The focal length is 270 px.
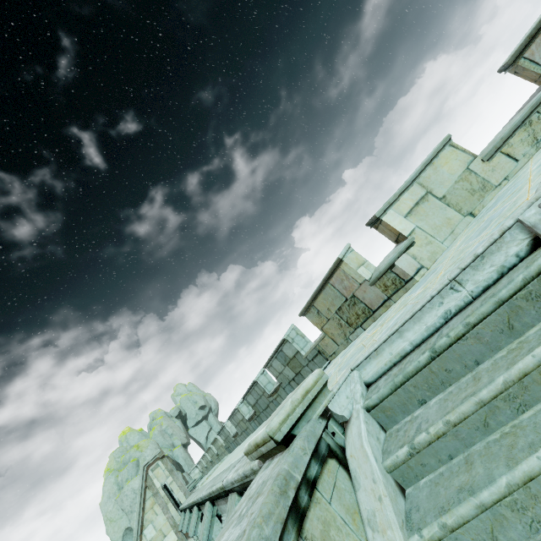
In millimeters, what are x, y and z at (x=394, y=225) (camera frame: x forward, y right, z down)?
(5391, 2468, -901)

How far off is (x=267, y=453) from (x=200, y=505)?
9.87 metres

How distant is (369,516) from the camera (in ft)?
6.60

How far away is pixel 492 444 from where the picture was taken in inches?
71.9

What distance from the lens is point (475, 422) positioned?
76.1 inches

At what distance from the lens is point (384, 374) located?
2861mm

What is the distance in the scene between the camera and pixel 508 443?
173 cm

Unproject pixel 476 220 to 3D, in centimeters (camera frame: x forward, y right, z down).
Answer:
(475, 361, -88)

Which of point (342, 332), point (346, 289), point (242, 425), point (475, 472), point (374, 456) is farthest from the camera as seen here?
point (242, 425)

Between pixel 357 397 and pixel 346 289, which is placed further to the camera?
pixel 346 289

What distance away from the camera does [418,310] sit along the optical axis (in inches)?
104

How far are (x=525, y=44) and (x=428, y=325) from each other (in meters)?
5.68

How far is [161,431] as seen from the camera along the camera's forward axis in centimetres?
3662

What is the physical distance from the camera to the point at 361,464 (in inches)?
90.7

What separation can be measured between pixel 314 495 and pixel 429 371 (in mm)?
1398

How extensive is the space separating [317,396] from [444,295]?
63.2 inches

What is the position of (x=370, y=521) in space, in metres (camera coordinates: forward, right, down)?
(1.99, 0.74, 1.85)

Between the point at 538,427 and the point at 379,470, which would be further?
the point at 379,470

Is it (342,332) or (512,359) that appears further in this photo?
(342,332)

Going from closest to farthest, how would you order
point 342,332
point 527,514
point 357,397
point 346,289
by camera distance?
point 527,514 < point 357,397 < point 346,289 < point 342,332

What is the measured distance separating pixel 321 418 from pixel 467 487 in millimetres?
1257

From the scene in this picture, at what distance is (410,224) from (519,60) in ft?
10.9

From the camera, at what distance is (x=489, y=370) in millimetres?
2006
